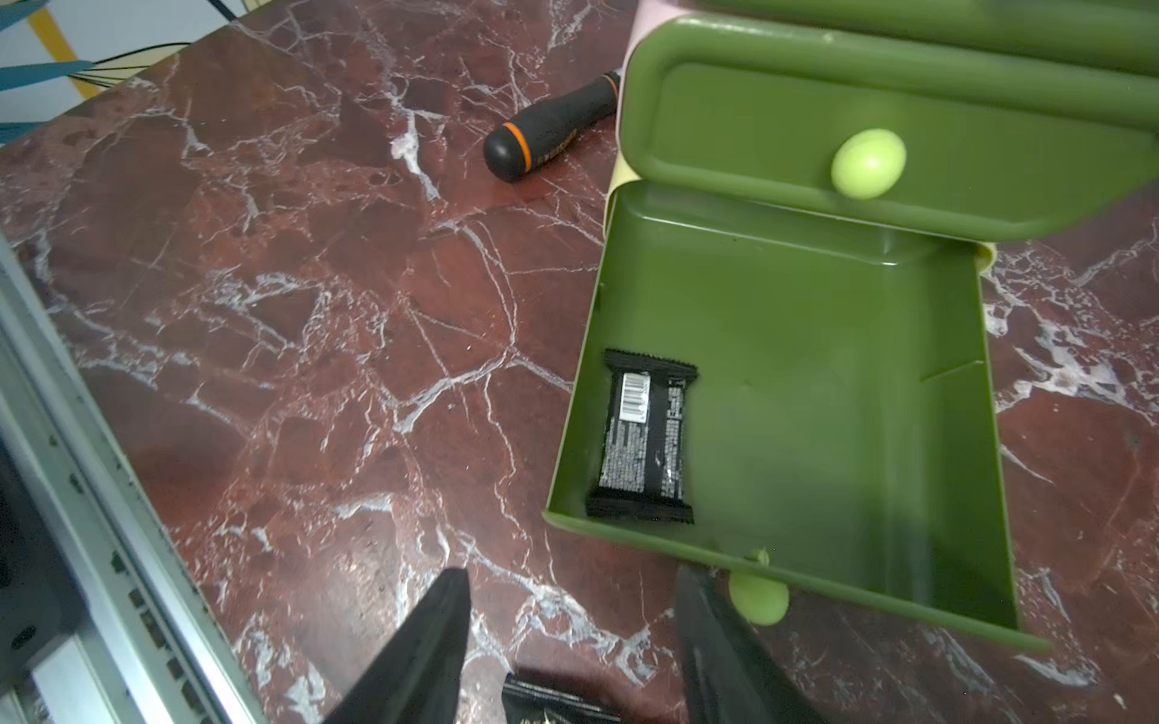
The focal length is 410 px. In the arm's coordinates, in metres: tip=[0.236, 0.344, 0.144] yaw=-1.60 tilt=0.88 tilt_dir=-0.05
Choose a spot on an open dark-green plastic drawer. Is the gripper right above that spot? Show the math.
Open dark-green plastic drawer: at (847, 374)
Going straight down, the gripper lands at: (565, 565)
Offset right in the image ≈ 0.169 m
Offset up in the image ≈ 0.098 m
Image right, in the arm's axes = (cos(yaw), sin(yaw)) = (cos(-1.60), sin(-1.60)) = (-0.029, -1.000)
Image up, in the arm's axes = (-sin(yaw), cos(yaw)) = (1.000, -0.029)
Move = offset right × image right + offset up × image up = 0.169 × (-0.029, -1.000) + 0.098 × (1.000, -0.029) = (0.093, -0.172) m
New position = tip + move = (0.236, 0.344) + (0.093, -0.172) = (0.329, 0.172) m
Distance to move = √(0.093² + (-0.172)²) = 0.196 m
Lined up (within 0.02 m)? 0.196 ≥ 0.02, so no
